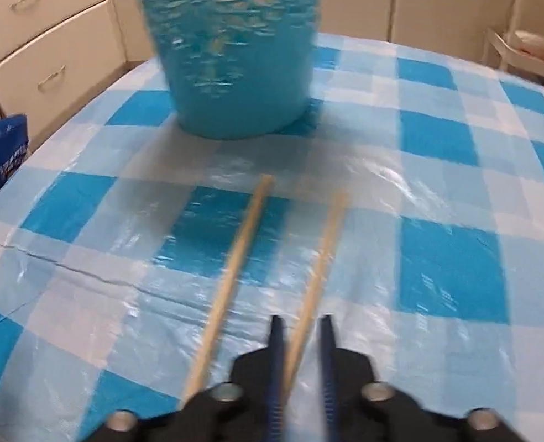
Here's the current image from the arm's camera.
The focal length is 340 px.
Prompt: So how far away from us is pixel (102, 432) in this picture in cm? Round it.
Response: about 6cm

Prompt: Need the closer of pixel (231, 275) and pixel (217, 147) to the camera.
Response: pixel (231, 275)

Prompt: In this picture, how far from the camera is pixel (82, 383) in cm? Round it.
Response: about 12cm

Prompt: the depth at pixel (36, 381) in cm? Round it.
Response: about 12cm

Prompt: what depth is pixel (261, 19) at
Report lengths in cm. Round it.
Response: about 16cm

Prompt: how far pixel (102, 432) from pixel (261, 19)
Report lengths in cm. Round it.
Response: about 19cm

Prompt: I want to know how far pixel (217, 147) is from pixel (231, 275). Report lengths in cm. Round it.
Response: about 10cm

